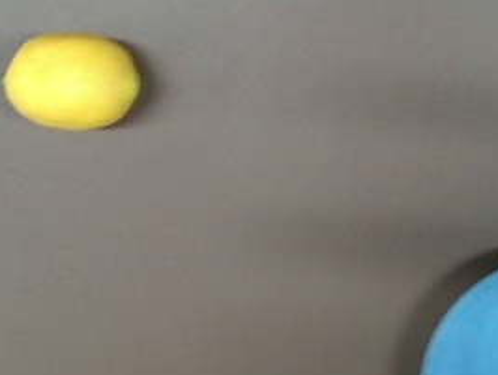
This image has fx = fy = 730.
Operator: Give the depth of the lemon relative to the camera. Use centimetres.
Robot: 45.2
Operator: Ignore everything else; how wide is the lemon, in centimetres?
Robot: 6.0
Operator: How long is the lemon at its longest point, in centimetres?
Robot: 8.6
